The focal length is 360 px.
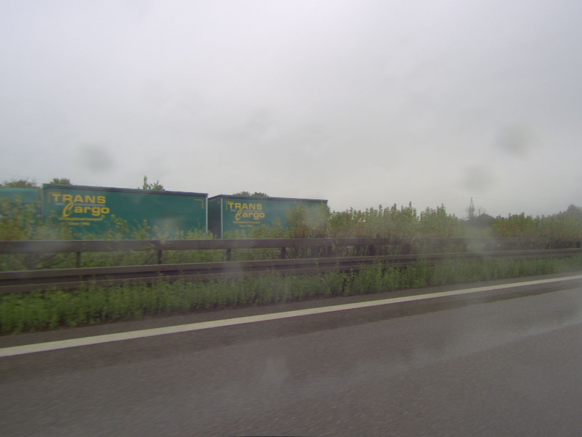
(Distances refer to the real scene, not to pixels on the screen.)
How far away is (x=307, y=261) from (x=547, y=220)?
11464 mm

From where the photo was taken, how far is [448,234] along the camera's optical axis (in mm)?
10787

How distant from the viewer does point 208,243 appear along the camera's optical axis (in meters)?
6.75

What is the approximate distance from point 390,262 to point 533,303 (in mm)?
2901

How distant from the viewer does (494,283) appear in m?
9.35

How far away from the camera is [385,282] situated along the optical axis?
841 centimetres

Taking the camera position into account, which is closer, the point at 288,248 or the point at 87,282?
the point at 87,282

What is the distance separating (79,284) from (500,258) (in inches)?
450

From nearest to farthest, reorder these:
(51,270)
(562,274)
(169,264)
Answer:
(51,270)
(169,264)
(562,274)

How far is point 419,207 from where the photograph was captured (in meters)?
11.2

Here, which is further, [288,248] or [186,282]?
[288,248]

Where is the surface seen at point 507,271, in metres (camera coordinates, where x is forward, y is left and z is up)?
(11.46, -6.70, -1.59)

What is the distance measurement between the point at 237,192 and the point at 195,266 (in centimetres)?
1441

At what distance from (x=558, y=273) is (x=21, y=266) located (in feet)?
45.3

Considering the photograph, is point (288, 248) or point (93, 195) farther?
point (93, 195)

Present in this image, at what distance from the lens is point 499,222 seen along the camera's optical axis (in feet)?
44.1

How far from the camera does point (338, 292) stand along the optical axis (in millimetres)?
7672

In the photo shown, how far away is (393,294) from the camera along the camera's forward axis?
8.30 metres

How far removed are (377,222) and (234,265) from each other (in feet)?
12.6

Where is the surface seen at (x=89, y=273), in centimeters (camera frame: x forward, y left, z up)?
(533, 308, -81)

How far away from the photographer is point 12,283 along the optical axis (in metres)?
4.93

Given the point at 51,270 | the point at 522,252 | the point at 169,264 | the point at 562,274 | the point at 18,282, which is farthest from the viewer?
the point at 522,252

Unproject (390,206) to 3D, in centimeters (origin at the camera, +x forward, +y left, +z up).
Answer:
(950, -260, 29)
